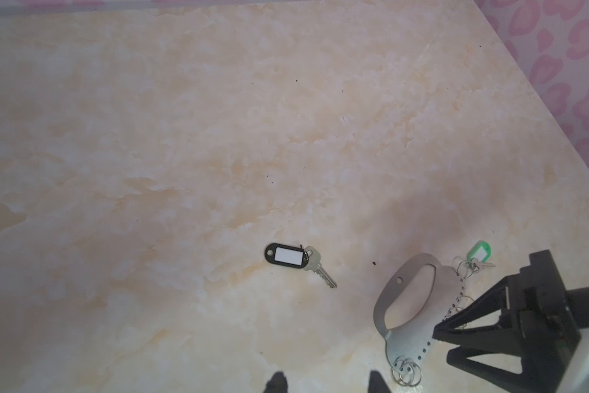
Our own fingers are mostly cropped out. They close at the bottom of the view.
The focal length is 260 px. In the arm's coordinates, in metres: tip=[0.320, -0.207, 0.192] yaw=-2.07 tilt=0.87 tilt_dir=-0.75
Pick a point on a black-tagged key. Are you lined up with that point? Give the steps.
Black-tagged key: at (286, 256)
Where the gripper would land if lowered straight down: (269, 360)
Error right in the picture ≈ 0.011 m
Error up in the picture ≈ 0.098 m
Picture right, in the arm's axes = (cos(yaw), sin(yaw)) = (cos(-2.07), sin(-2.07)) = (-0.479, -0.878)
Picture up, in the arm's axes = (-sin(yaw), cos(yaw)) = (0.878, -0.479)
Move = error right · picture right + error up · picture up = 0.011 · (-0.479, -0.878) + 0.098 · (0.878, -0.479) = (0.081, -0.057) m
Goal = tip + move = (0.320, -0.207) + (0.081, -0.057) = (0.401, -0.264) m
Length of the move = √(0.081² + (-0.057)²) = 0.099 m
Lined up (within 0.02 m)? 0.099 ≥ 0.02, so no
